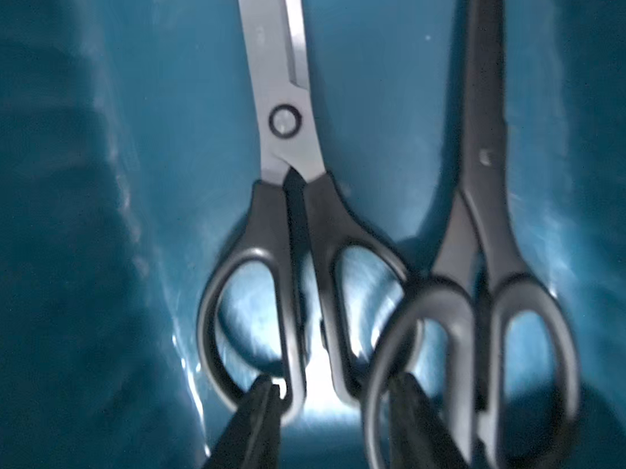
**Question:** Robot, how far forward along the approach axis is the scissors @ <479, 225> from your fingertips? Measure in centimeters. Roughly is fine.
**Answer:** Approx. 4 centimeters

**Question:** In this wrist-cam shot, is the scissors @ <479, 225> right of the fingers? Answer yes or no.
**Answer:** Yes

